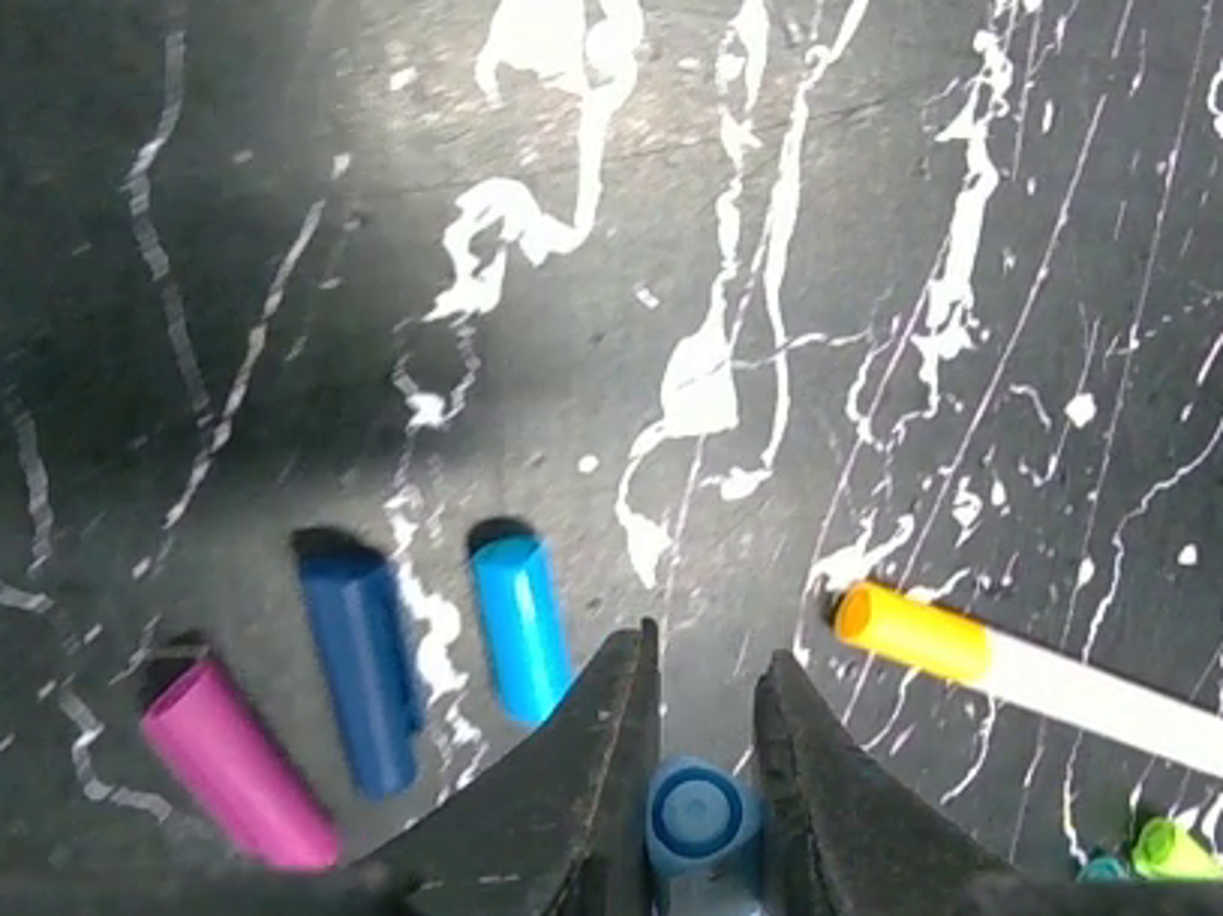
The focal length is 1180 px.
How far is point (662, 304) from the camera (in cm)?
19.3
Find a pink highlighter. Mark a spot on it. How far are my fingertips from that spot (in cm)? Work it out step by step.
Where the fingertips would meet: at (710, 662), depth ≈ 14.9 cm
Pink highlighter: at (199, 728), depth ≈ 18.0 cm
Forward = object depth - fingertip depth = 18.0 - 14.9 = 3.1 cm
Right of the fingertips ≈ -7.9 cm
Down from the fingertips ≈ 1.4 cm
Total distance = √(forward² + right² + down²) = √(3.1² + (-7.9)² + 1.4²) = 8.6 cm
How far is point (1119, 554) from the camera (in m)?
0.247
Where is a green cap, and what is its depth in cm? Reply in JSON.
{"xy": [1170, 851], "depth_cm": 27.2}
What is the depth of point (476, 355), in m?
0.185
